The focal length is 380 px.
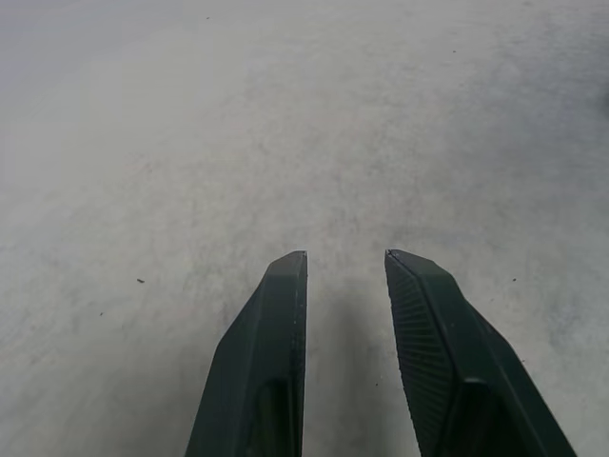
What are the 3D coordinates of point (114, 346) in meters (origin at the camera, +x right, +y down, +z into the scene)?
(-0.058, 0.035, 0.113)

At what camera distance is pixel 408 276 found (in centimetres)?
8.2

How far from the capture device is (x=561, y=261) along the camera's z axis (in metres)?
0.124

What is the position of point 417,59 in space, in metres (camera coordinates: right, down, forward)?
(0.064, -0.098, 0.211)

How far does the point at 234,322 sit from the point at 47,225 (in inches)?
4.59

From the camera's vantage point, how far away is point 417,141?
0.165 m

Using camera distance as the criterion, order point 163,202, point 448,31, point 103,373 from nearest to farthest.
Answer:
point 103,373 → point 163,202 → point 448,31

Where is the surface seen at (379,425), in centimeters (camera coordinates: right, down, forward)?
(1.8, 4.8, 9.1)

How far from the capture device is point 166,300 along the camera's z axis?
122 millimetres

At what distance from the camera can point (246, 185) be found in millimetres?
154

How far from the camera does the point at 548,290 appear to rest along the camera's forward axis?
118 millimetres

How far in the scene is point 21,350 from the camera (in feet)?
0.372

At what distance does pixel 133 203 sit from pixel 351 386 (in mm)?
111

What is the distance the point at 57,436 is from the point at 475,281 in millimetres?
127

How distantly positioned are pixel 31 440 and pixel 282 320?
0.082 m

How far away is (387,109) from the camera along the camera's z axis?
0.182 meters

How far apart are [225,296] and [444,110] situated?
0.440ft

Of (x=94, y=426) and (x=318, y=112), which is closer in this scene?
(x=94, y=426)

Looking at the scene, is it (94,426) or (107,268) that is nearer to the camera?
(94,426)

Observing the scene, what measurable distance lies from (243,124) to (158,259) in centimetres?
8.2

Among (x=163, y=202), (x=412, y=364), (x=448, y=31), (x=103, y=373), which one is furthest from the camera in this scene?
(x=448, y=31)

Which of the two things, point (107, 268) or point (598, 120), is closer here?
point (107, 268)

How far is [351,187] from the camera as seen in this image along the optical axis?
14.9cm
